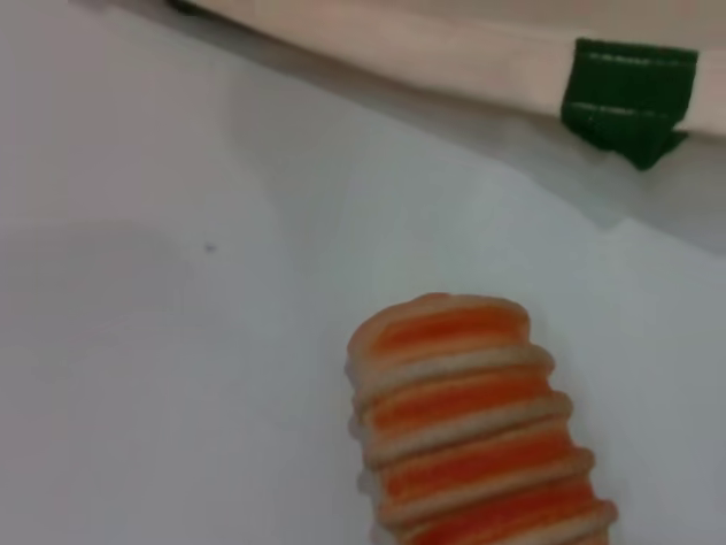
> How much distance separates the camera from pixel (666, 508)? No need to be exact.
0.23 meters
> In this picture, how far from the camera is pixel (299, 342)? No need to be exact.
0.23 meters
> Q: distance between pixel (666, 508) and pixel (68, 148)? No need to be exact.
0.24 meters
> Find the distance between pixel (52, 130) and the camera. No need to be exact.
0.24 meters
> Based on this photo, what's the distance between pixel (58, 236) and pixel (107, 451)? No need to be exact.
0.07 meters
